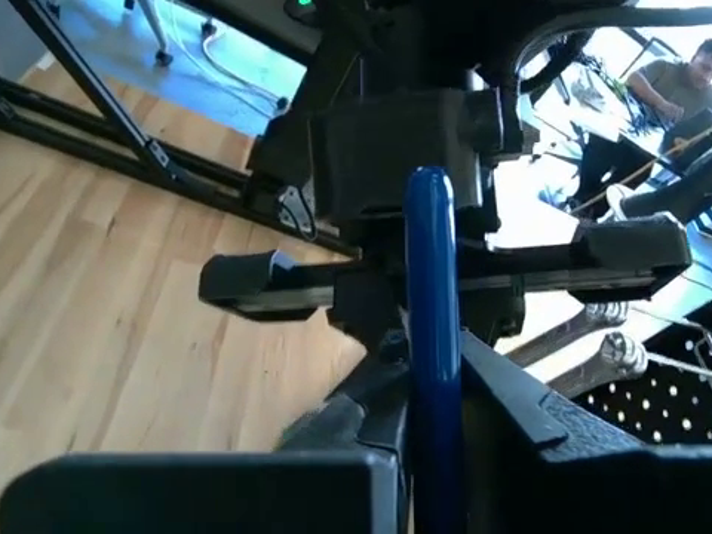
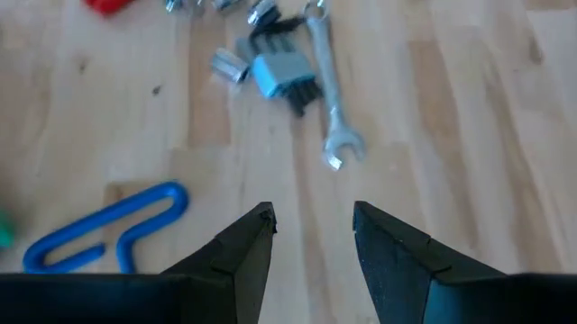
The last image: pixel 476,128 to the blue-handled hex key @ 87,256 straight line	11.2 in
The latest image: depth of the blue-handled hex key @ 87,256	7.1 in
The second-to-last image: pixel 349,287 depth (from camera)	7.3 in
